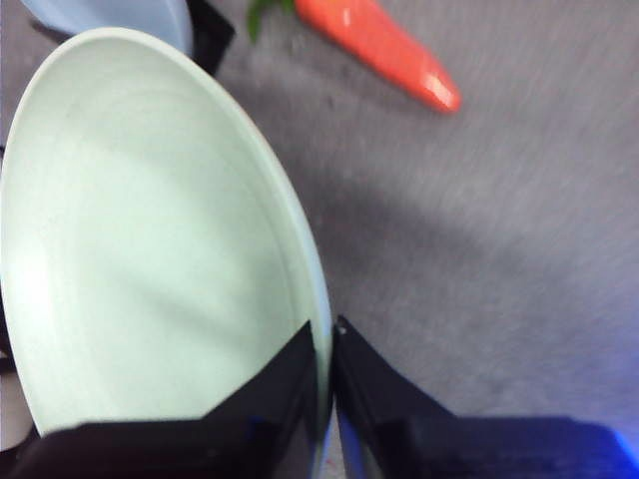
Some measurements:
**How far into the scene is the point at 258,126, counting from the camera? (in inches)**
13.8

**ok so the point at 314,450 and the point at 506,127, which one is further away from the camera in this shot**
point at 506,127

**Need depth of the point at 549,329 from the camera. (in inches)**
10.2

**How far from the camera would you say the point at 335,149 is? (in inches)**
12.7

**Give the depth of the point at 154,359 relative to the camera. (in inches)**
7.9

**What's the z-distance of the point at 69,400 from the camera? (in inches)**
8.4

